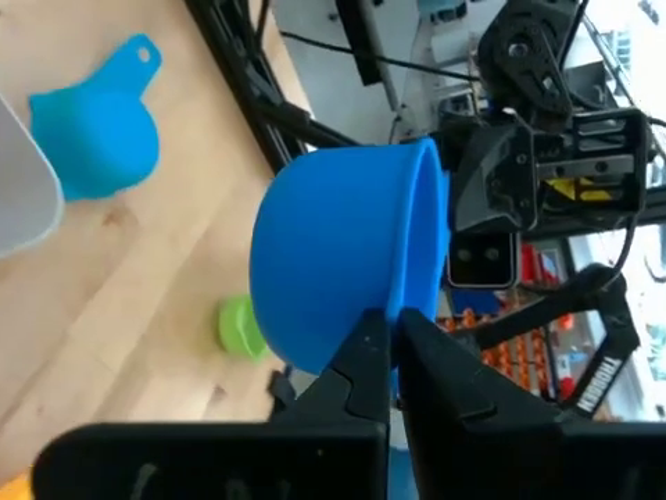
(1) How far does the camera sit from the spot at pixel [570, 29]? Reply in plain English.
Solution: Estimated at 30.2 cm.
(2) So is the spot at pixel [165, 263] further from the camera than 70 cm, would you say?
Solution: No
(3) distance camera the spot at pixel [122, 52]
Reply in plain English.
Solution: I'd say 32.1 cm.
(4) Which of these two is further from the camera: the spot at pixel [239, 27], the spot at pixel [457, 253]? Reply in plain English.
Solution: The more distant is the spot at pixel [239, 27].
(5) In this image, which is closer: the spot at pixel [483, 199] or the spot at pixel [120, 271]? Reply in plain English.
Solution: Should be the spot at pixel [483, 199].
